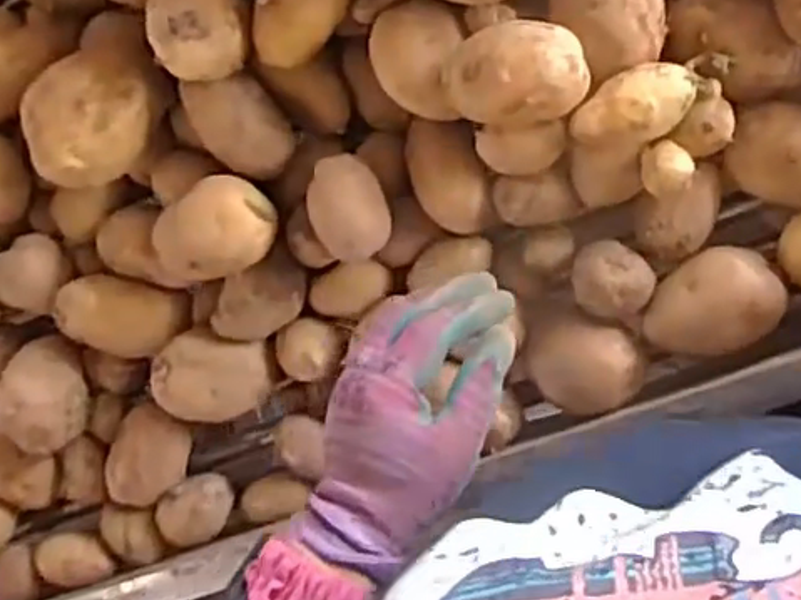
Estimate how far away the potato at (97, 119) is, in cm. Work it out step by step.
Edges: (19, 110), (159, 110)
Actual size ≈ 8.9 cm
Apparent size = 159 − 19 = 140 px
Focal length ≈ 980 px
Distance = focal length × actual size ÷ apparent size = 980 × 8.9 ÷ 140 = 62.3 cm
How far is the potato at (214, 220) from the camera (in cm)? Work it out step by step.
Edges: (151, 232), (277, 231)
Actual size ≈ 7.9 cm
Apparent size = √((277 − 151)² + (232 − 231)²) = 126 px
Distance = focal length × actual size ÷ apparent size = 980 × 7.9 ÷ 126 = 61.4 cm
